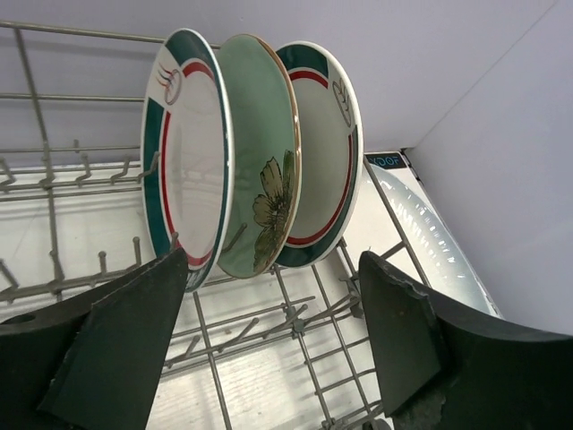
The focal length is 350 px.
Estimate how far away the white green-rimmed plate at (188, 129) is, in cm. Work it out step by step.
True span ≈ 16.9 cm
Edges: (187, 30), (187, 253)
Span in the image = 253 − 30 = 223 px
Depth = focal length × true span ÷ span in the image = 350 × 16.9 ÷ 223 = 26.5 cm
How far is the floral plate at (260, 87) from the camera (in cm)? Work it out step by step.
True span ≈ 16.9 cm
Edges: (258, 38), (260, 272)
Span in the image = √((260 − 258)² + (272 − 38)²) = 234 px
Depth = focal length × true span ÷ span in the image = 350 × 16.9 ÷ 234 = 25.3 cm
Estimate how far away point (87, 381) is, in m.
0.07
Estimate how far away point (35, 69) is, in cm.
28.5
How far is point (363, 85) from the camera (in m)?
0.46
